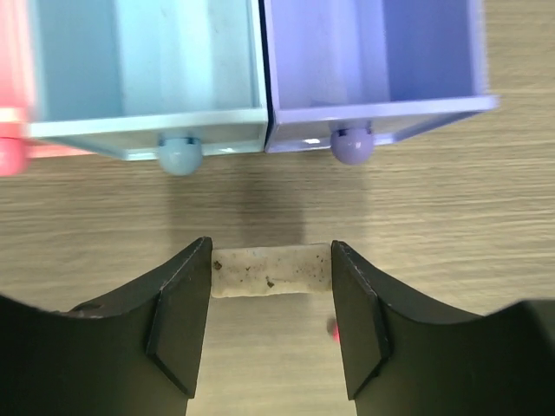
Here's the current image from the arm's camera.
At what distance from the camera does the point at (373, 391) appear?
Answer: ~85 mm
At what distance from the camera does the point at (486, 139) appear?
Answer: ~191 mm
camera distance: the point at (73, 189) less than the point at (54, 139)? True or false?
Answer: False
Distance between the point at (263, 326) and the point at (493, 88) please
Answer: ~187 mm
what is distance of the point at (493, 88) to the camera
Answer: ~191 mm
